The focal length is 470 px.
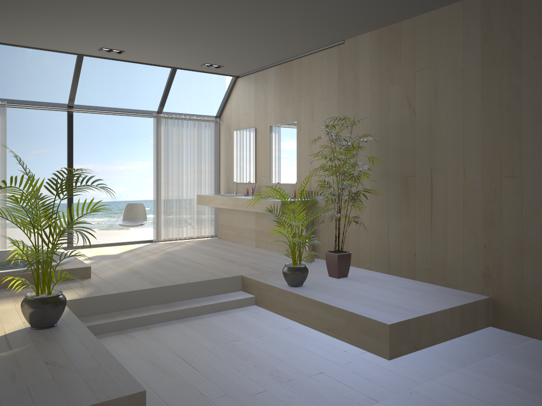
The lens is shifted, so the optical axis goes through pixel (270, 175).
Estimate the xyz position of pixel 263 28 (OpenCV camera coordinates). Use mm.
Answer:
(-80, -1652, 5274)

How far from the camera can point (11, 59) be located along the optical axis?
15544mm

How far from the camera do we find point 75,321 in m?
3.52

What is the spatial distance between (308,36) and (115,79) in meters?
13.2

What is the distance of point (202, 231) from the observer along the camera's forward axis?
26.5 feet

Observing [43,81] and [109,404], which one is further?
[43,81]

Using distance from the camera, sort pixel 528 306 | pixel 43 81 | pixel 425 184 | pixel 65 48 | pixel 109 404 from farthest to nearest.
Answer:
1. pixel 43 81
2. pixel 65 48
3. pixel 425 184
4. pixel 528 306
5. pixel 109 404

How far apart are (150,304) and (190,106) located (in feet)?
46.6

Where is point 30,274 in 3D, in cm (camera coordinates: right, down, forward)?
(-239, 99, 467)

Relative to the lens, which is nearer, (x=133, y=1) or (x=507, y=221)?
(x=507, y=221)

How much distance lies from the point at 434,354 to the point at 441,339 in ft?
0.91

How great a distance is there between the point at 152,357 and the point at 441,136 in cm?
330

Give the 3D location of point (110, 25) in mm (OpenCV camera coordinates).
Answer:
(-1774, -1651, 5176)

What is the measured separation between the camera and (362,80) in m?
5.51

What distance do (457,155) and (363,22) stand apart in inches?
69.5

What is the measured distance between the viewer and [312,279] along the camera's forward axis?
16.1 ft

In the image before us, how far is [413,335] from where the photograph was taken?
11.8 ft

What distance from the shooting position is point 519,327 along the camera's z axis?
4.00 m

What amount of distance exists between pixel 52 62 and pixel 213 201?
467 inches

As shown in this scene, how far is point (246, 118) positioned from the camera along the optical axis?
7611 millimetres

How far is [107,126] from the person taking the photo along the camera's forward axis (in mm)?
17033

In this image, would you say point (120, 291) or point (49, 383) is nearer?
point (49, 383)

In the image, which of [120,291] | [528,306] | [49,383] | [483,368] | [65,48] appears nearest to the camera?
[49,383]
